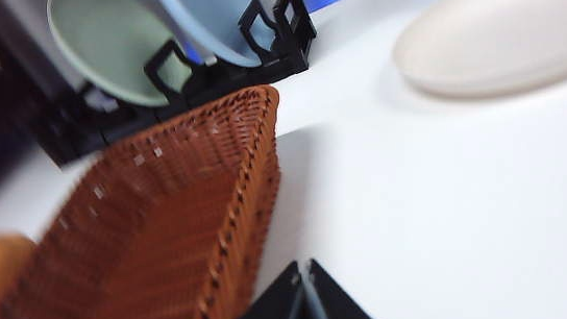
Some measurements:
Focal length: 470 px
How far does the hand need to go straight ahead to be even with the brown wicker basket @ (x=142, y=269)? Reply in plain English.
Close to 20.8 cm.
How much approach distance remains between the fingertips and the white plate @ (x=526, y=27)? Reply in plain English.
Approximately 30.8 cm.
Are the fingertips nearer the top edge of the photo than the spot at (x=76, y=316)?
Yes.
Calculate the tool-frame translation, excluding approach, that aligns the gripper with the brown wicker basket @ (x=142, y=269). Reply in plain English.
Go 12.8 cm left and 12.8 cm down.
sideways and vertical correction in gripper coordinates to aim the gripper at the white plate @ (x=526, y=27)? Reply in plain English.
Shift 19.1 cm right and 4.9 cm up.
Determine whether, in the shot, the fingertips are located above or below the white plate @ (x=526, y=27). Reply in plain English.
The fingertips appear below the white plate @ (x=526, y=27) in the shot.
